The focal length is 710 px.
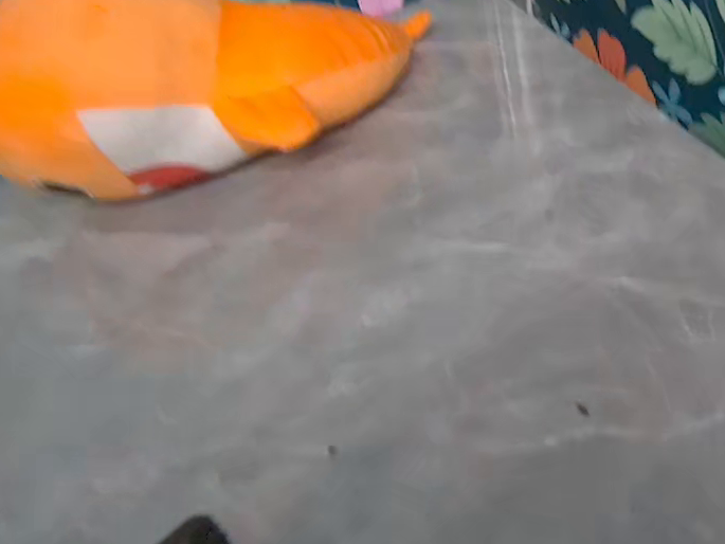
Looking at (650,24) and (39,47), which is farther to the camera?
(650,24)

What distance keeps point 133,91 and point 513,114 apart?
187 millimetres

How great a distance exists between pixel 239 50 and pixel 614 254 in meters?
0.194

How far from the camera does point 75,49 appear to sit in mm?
336

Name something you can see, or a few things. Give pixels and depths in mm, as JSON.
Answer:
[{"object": "orange plush", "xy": [159, 84], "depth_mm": 334}]

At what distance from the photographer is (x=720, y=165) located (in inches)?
12.99

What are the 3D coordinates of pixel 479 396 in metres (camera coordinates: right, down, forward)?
(0.045, 0.041, 0.266)

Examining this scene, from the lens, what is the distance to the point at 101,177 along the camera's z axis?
0.368 metres

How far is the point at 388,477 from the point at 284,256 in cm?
12.0

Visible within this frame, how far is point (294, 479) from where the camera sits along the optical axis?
26.7cm

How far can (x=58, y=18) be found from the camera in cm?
34.3

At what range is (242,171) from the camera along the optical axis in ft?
1.309

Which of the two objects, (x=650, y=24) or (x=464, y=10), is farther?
(x=464, y=10)

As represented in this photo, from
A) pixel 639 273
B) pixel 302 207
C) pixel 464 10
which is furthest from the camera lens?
pixel 464 10

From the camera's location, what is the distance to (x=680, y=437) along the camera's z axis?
233 mm

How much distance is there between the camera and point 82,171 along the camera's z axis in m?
0.364

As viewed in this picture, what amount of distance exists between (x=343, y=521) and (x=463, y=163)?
0.176m

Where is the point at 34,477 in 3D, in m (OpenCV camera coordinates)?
(-0.105, 0.062, 0.298)
